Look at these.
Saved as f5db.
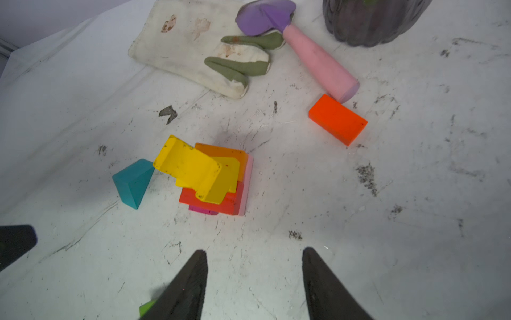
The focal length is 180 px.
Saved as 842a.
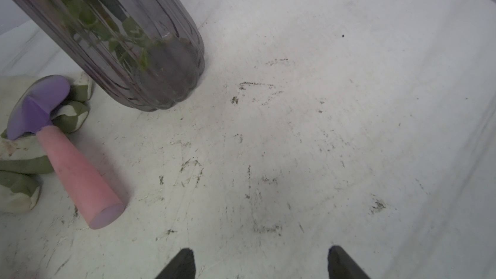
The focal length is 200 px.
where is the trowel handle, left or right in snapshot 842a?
left

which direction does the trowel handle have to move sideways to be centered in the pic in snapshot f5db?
left

